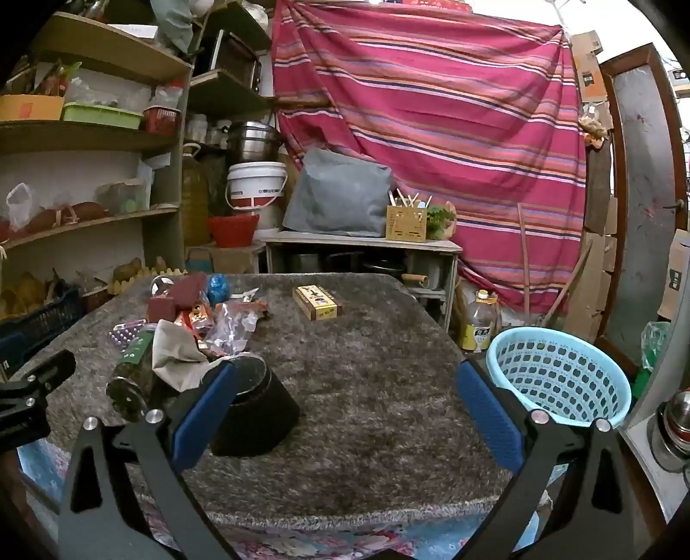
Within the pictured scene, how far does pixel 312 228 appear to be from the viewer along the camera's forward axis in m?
1.160

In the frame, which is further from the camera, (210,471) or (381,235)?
(381,235)

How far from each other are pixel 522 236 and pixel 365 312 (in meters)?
1.273

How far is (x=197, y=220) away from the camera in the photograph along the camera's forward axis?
1054 millimetres

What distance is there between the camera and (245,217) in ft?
3.241

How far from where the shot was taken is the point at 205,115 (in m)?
1.122

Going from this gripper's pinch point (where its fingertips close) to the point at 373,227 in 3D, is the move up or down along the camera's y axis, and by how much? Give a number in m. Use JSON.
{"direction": "up", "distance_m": 0.254}

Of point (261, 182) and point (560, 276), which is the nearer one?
point (261, 182)

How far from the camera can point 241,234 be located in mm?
1003

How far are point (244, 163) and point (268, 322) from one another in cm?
96.0

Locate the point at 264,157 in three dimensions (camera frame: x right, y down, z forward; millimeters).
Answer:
(-394, -607, 1145)

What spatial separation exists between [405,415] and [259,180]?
45.61 inches

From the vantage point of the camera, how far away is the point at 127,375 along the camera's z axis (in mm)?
177

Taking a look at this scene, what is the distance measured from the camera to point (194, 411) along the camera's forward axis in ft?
0.232

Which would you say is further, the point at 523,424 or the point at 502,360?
the point at 502,360

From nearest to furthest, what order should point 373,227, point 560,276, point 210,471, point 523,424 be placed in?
point 523,424 < point 210,471 < point 373,227 < point 560,276

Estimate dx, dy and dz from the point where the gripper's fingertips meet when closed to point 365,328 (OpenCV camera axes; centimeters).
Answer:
(2.9, 3.4, 28.1)

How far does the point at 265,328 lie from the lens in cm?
40.2

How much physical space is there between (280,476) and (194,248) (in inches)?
40.07

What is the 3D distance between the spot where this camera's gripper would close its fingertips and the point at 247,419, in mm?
101

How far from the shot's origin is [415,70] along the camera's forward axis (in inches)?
39.22

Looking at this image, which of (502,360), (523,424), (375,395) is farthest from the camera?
(502,360)

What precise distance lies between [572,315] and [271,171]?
1.959 m

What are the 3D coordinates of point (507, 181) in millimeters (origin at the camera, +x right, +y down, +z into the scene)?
(874, -550, 1171)

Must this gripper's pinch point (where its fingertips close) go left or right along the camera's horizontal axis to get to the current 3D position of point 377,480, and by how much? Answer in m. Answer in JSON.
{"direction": "right", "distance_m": 0.023}

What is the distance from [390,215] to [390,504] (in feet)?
3.073

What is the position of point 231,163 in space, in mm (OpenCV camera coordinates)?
(-561, -591, 1126)
